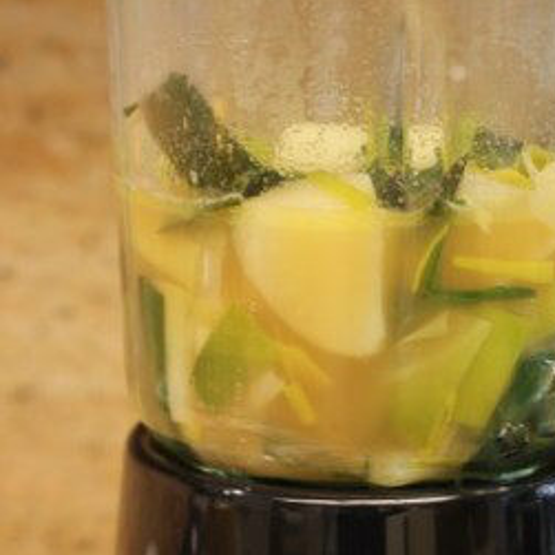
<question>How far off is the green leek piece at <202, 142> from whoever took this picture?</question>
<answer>84 cm</answer>
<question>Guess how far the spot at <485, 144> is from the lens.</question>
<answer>84 cm</answer>
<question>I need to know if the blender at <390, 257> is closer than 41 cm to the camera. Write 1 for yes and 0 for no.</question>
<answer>0</answer>
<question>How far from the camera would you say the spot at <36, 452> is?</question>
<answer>112 cm</answer>
